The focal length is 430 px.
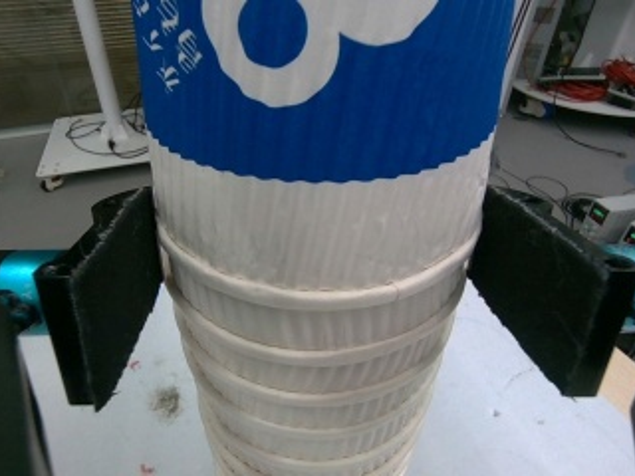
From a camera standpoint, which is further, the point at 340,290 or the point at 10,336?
the point at 340,290

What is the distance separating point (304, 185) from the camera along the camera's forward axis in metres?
0.07

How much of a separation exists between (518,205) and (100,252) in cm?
8.4

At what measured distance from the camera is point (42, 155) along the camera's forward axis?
2038mm

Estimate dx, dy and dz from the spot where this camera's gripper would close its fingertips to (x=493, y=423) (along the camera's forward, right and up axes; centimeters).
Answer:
(23.7, 13.7, -13.9)

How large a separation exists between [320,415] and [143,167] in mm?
2079

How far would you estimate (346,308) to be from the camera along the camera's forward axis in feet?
0.26

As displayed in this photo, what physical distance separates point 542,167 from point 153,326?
2.17 meters

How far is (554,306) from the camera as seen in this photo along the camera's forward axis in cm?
8.4

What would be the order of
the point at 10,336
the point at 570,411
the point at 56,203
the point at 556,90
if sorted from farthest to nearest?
the point at 556,90, the point at 56,203, the point at 570,411, the point at 10,336

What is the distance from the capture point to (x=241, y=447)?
120mm

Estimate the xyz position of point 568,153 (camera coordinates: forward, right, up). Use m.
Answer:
(2.268, 1.256, 0.425)

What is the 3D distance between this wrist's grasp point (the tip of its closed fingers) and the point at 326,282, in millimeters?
35

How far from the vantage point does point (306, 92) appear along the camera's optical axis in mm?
62

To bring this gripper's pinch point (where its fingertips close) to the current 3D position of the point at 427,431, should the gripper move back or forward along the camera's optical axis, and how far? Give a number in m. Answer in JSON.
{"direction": "forward", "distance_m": 0.229}

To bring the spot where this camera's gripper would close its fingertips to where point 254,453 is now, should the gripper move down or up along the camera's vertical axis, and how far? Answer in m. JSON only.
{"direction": "down", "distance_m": 0.053}

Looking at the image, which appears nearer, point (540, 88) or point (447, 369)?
point (447, 369)

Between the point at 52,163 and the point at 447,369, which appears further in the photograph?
the point at 52,163

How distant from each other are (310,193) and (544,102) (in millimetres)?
2882

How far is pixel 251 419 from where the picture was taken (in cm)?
10.4

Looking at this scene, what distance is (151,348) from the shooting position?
15.38 inches

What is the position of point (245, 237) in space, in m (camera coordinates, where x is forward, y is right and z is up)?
(0.075, -0.013, 0.000)

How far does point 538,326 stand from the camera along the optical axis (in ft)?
0.29

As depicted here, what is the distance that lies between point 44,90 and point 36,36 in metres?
0.27

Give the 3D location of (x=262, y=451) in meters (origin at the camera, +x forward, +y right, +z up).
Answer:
(0.115, -0.015, -0.058)

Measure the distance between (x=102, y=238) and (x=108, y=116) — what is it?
217.8 cm

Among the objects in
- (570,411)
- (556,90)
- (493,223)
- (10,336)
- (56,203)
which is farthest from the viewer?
(556,90)
